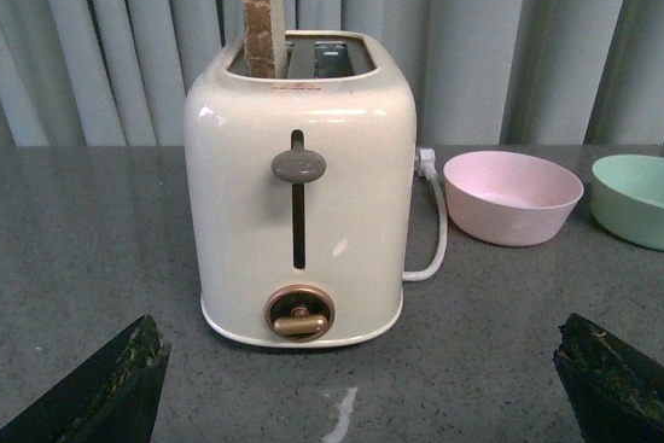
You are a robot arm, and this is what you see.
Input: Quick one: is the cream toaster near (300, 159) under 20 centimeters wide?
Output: yes
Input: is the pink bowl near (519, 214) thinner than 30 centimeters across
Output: yes
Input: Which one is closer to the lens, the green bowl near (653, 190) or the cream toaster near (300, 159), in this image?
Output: the cream toaster
